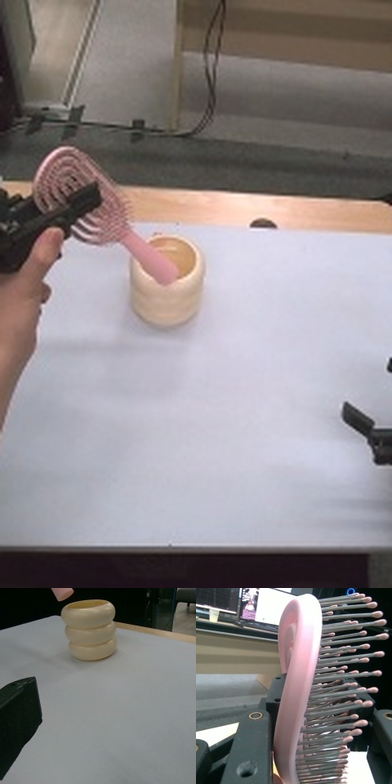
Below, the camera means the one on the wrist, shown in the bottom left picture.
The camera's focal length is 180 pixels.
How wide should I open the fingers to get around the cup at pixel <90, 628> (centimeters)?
9.5 centimetres.
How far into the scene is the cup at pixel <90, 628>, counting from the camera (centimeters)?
31.8 centimetres.
